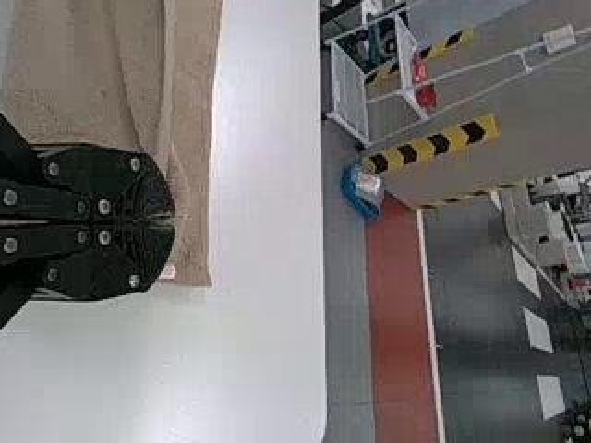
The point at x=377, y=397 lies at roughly 2.069 metres from the camera.
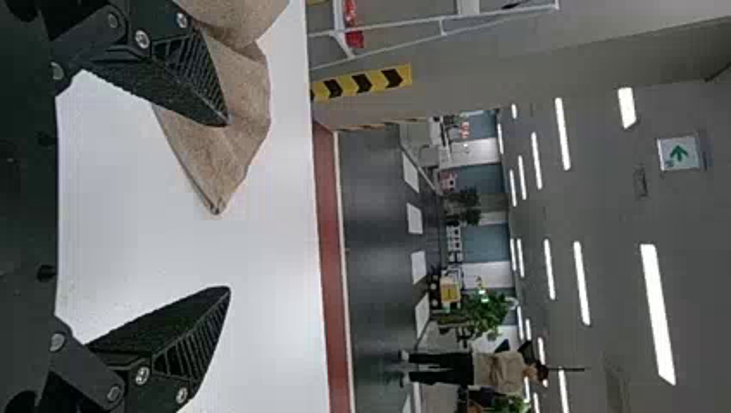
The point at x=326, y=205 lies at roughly 2.919 metres from the camera.
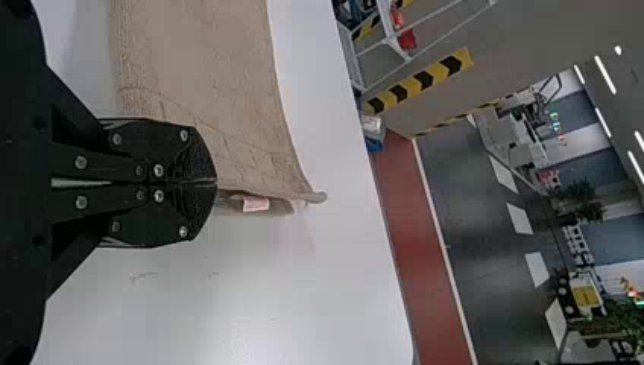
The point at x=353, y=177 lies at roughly 0.441 metres from the camera.
